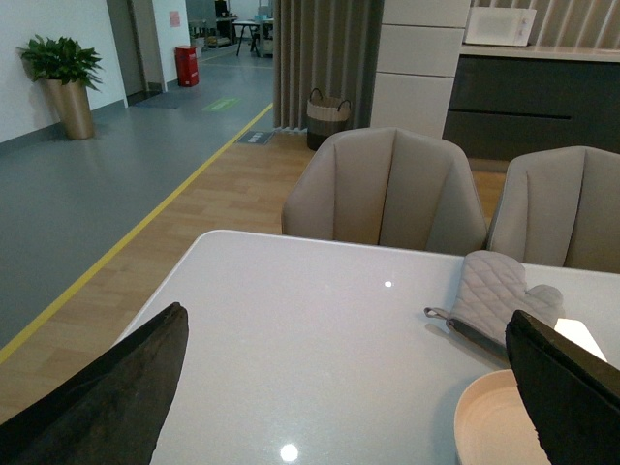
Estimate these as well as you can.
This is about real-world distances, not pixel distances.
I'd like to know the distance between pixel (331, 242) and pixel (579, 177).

20.9 in

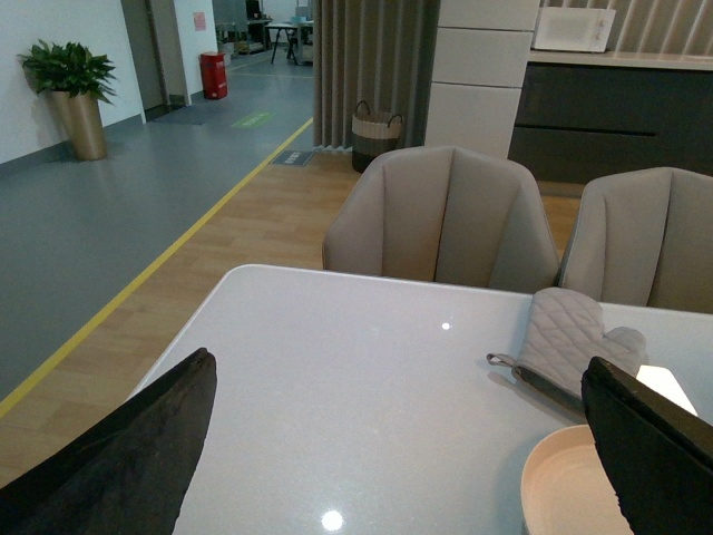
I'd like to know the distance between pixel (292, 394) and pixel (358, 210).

15.8 in

